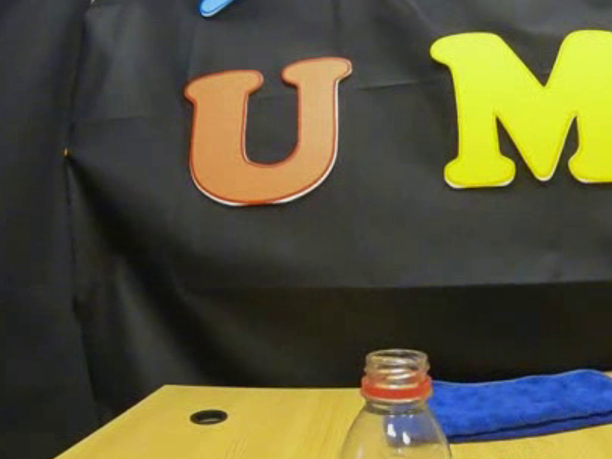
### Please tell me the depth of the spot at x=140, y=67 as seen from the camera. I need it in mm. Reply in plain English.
The depth of the spot at x=140, y=67 is 871 mm.

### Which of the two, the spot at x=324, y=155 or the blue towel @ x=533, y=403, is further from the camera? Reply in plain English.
Between the spot at x=324, y=155 and the blue towel @ x=533, y=403, the one lying at greater depth is the spot at x=324, y=155.

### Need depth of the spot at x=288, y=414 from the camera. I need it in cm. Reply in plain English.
The camera sees the spot at x=288, y=414 at a depth of 60.7 cm.

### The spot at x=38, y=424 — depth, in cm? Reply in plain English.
The spot at x=38, y=424 is at a depth of 68.5 cm.

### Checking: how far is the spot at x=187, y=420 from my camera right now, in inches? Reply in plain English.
The range from the camera to the spot at x=187, y=420 is 23.3 in.

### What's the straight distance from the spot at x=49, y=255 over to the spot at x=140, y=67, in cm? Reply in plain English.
The 3D distance between the spot at x=49, y=255 and the spot at x=140, y=67 comes to 43.7 cm.

